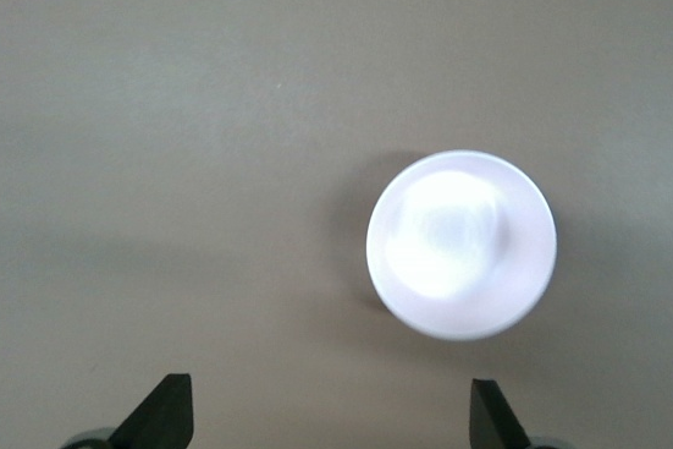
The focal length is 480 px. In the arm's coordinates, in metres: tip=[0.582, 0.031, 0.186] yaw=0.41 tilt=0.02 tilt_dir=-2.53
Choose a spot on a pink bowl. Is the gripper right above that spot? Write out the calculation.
Pink bowl: pixel (461, 244)
Going straight down, the gripper lands at: (353, 289)
Error right in the image ≈ 0.076 m
Error up in the image ≈ 0.034 m
Image right, in the arm's axes = (cos(yaw), sin(yaw)) = (cos(0.41), sin(0.41)) = (0.917, 0.399)
Image up, in the arm's axes = (-sin(yaw), cos(yaw)) = (-0.399, 0.917)
Move = error right · image right + error up · image up = 0.076 · (0.917, 0.399) + 0.034 · (-0.399, 0.917) = (0.056, 0.062) m
New position = tip + move = (0.582, 0.031) + (0.056, 0.062) = (0.638, 0.093) m
Length of the move = √(0.056² + 0.062²) = 0.084 m
Lined up (within 0.02 m)? 0.084 ≥ 0.02, so no
